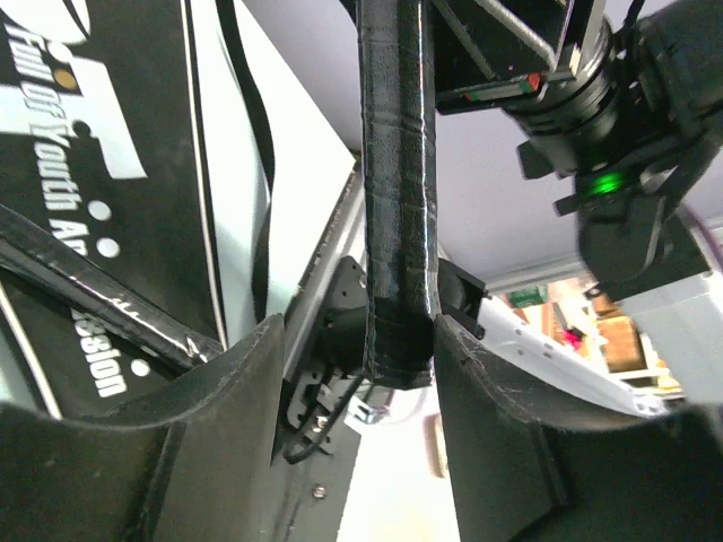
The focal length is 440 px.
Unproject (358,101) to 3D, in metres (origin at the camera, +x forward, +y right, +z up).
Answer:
(0.585, -0.009, 0.231)

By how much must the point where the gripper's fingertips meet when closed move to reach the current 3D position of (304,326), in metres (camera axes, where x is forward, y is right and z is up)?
(0.261, -0.055, -0.031)

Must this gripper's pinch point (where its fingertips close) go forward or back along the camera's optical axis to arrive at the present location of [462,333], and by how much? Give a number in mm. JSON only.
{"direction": "back", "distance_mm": 23}

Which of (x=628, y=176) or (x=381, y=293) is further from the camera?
(x=628, y=176)

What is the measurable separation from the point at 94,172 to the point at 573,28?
0.911 ft

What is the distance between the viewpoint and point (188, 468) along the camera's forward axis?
0.066 metres

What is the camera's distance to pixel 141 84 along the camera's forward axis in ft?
1.064

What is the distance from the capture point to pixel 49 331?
236 mm

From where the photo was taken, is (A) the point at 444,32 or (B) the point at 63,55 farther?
(B) the point at 63,55

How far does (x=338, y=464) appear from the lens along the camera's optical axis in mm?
397

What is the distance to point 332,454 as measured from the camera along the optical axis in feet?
1.291

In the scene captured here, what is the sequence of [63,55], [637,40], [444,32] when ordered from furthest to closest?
[63,55], [637,40], [444,32]

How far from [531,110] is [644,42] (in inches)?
2.31

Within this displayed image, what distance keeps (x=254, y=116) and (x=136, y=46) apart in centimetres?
12.1

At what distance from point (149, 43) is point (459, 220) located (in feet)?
1.581

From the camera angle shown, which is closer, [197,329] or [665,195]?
[665,195]

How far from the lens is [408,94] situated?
0.456 ft

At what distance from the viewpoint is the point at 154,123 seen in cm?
32.4

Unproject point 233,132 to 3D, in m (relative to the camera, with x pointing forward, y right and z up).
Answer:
(0.400, -0.120, 0.129)

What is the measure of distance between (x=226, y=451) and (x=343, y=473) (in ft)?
1.142

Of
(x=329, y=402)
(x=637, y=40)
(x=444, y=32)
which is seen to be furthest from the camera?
(x=329, y=402)

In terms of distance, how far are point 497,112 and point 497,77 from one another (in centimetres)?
42.3

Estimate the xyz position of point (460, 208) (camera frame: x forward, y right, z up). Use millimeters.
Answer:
(673, 145, 101)

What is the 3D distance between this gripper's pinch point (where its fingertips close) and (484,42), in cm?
10.8

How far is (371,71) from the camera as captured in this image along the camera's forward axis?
0.141m

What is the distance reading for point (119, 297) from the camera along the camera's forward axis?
0.249 metres

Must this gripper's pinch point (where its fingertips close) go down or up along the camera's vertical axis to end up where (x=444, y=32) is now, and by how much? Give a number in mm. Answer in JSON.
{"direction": "up", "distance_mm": 112}
